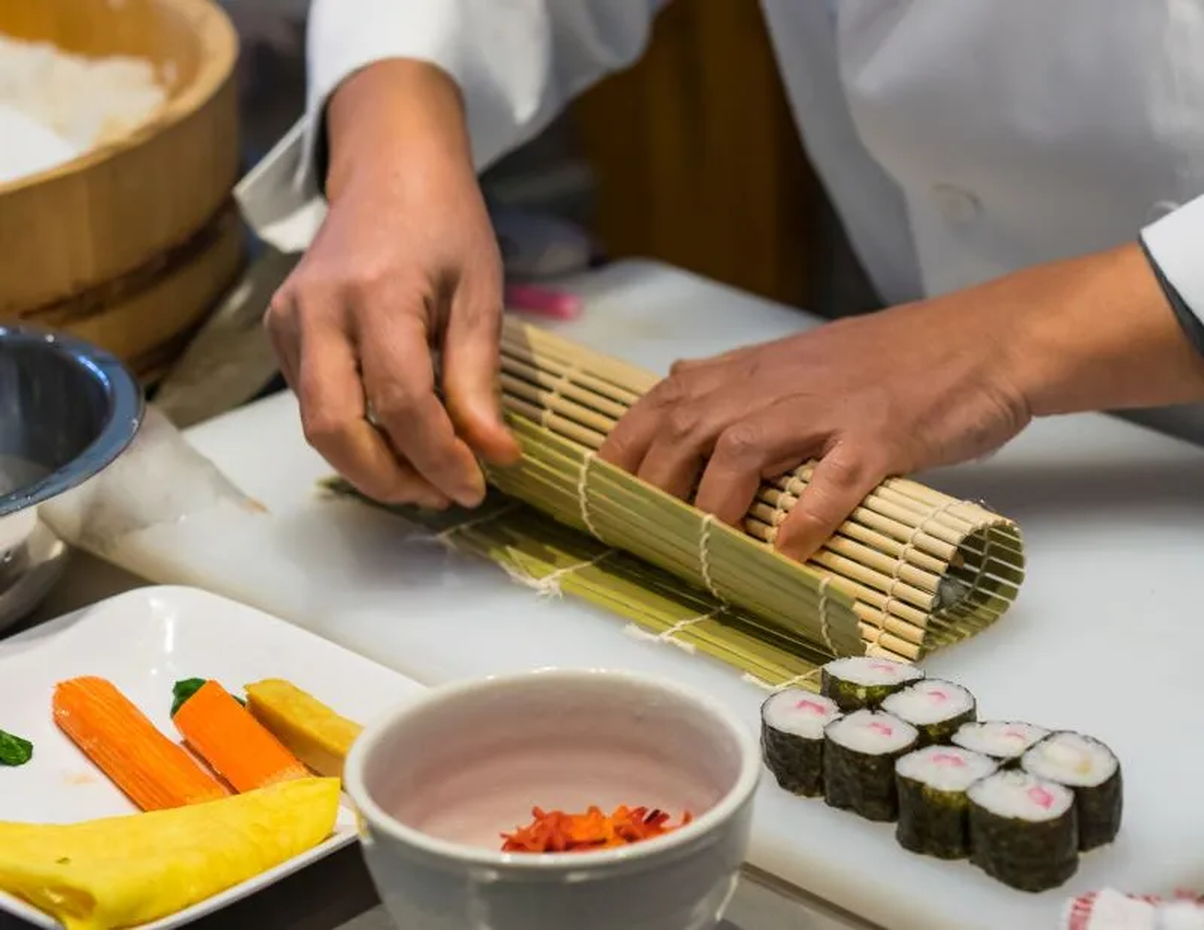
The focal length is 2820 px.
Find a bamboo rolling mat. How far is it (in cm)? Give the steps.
Location: (708, 560)
Edge pixels: (334, 482), (991, 620)
Size in pixels = sqrt((991 - 334)^2 + (620 - 482)^2) = 671 px
Actual size: about 24.8 cm
Depth = focal length * actual size / size in pixels = 2820 * 24.8 / 671 = 104.2 cm
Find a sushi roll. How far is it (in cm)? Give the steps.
Location: (1024, 831)
Edge pixels: (988, 775), (1060, 884)
Size in pixels = sqrt((1060 - 988)^2 + (884 - 775)^2) = 131 px
Actual size: about 4.0 cm
Depth = focal length * actual size / size in pixels = 2820 * 4.0 / 131 = 86.1 cm
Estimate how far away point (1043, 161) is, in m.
1.193
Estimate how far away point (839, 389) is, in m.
1.053
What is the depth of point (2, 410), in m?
1.122
